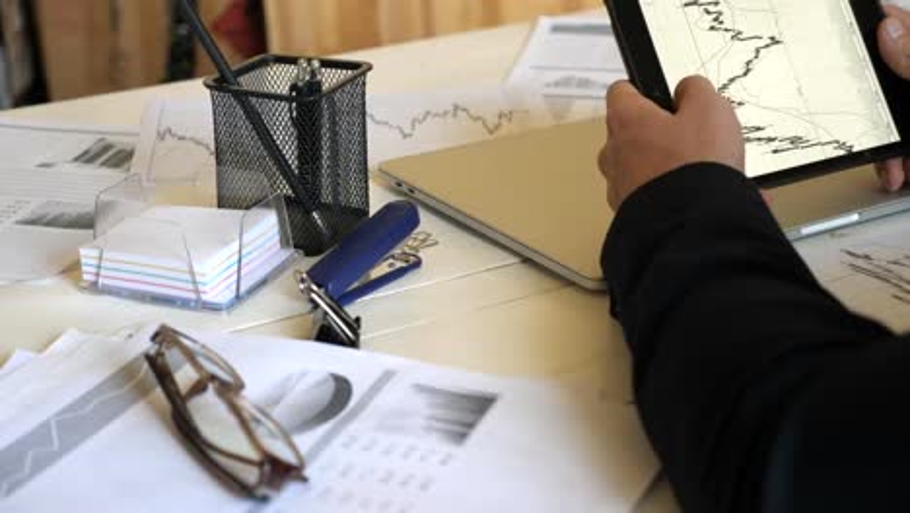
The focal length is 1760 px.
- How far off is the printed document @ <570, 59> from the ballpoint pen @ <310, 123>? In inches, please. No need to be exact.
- Approximately 16 inches.
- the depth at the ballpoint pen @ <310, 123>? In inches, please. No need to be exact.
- Approximately 40 inches.
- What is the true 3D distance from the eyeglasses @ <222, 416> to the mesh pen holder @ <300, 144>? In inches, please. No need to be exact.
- Approximately 9 inches.
